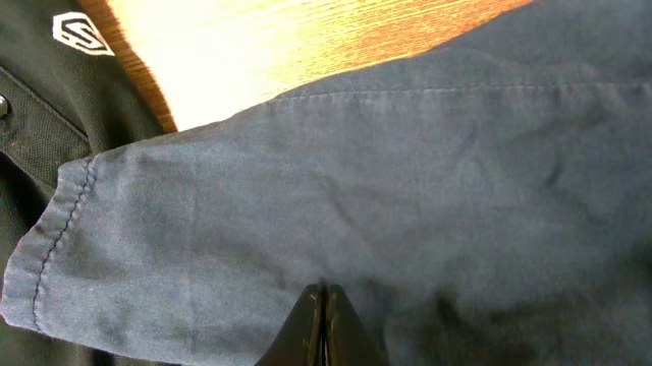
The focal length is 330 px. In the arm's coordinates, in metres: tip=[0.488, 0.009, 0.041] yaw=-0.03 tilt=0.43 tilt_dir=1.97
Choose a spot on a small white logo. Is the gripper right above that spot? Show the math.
Small white logo: pixel (84, 33)
Spot straight below the gripper: (330, 284)
Error right in the picture: about -0.109 m
Error up in the picture: about 0.093 m
Picture right, in the arm's axes = (cos(yaw), sin(yaw)) = (cos(-0.03), sin(-0.03)) = (1.000, -0.030)
Picture up, in the arm's axes = (-sin(yaw), cos(yaw)) = (0.030, 1.000)
Move = error right * picture right + error up * picture up = -0.109 * (1.000, -0.030) + 0.093 * (0.030, 1.000) = (-0.106, 0.096) m
New position = tip + move = (0.488, 0.009) + (-0.106, 0.096) = (0.382, 0.105) m
Distance to move = sqrt((-0.106)^2 + 0.096^2) = 0.143 m
Lined up (within 0.02 m)? 0.143 >= 0.02, so no
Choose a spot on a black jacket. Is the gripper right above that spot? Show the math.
Black jacket: pixel (42, 112)
Spot straight below the gripper: (330, 284)
Error right in the picture: about -0.122 m
Error up in the picture: about 0.059 m
Picture right, in the arm's axes = (cos(yaw), sin(yaw)) = (cos(-0.03), sin(-0.03)) = (1.000, -0.030)
Picture up, in the arm's axes = (-sin(yaw), cos(yaw)) = (0.030, 1.000)
Move = error right * picture right + error up * picture up = -0.122 * (1.000, -0.030) + 0.059 * (0.030, 1.000) = (-0.120, 0.063) m
New position = tip + move = (0.488, 0.009) + (-0.120, 0.063) = (0.368, 0.072) m
Distance to move = sqrt((-0.120)^2 + 0.063^2) = 0.136 m
Lined up (within 0.02 m)? 0.136 >= 0.02, so no
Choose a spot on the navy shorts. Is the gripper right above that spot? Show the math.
Navy shorts: pixel (428, 193)
Spot straight below the gripper: (330, 284)
Error right in the picture: about 0.030 m
Error up in the picture: about 0.030 m
Picture right, in the arm's axes = (cos(yaw), sin(yaw)) = (cos(-0.03), sin(-0.03)) = (1.000, -0.030)
Picture up, in the arm's axes = (-sin(yaw), cos(yaw)) = (0.030, 1.000)
Move = error right * picture right + error up * picture up = 0.030 * (1.000, -0.030) + 0.030 * (0.030, 1.000) = (0.031, 0.029) m
New position = tip + move = (0.488, 0.009) + (0.031, 0.029) = (0.519, 0.038) m
Distance to move = sqrt(0.031^2 + 0.029^2) = 0.042 m
Lined up (within 0.02 m)? 0.042 >= 0.02, so no
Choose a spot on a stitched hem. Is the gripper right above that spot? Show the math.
Stitched hem: pixel (56, 234)
Spot straight below the gripper: (330, 284)
Error right in the picture: about -0.088 m
Error up in the picture: about 0.016 m
Picture right, in the arm's axes = (cos(yaw), sin(yaw)) = (cos(-0.03), sin(-0.03)) = (1.000, -0.030)
Picture up, in the arm's axes = (-sin(yaw), cos(yaw)) = (0.030, 1.000)
Move = error right * picture right + error up * picture up = -0.088 * (1.000, -0.030) + 0.016 * (0.030, 1.000) = (-0.088, 0.019) m
New position = tip + move = (0.488, 0.009) + (-0.088, 0.019) = (0.400, 0.028) m
Distance to move = sqrt((-0.088)^2 + 0.019^2) = 0.090 m
Lined up (within 0.02 m)? 0.090 >= 0.02, so no
